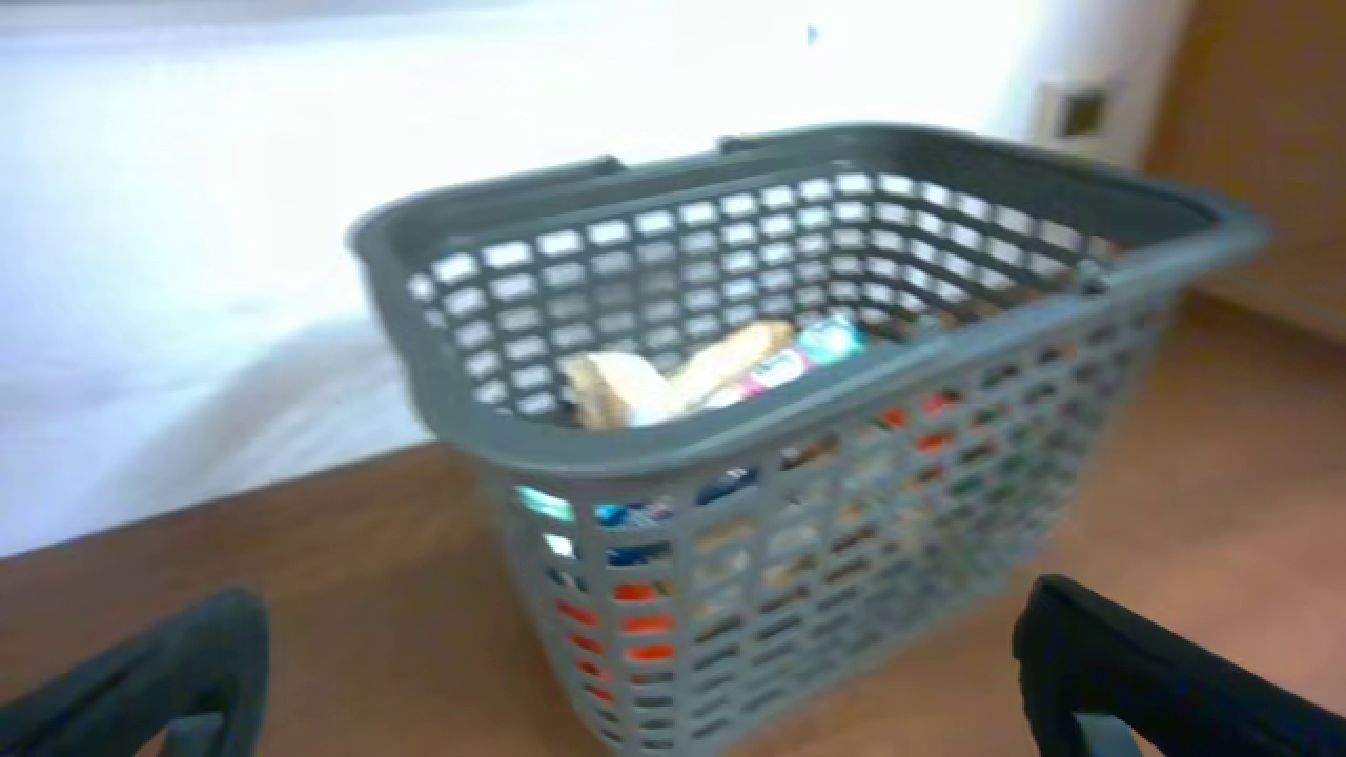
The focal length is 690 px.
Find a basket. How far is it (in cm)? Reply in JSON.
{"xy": [844, 501], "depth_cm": 28.7}
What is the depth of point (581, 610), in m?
0.287
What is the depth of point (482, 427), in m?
0.212
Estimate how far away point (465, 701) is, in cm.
43.0
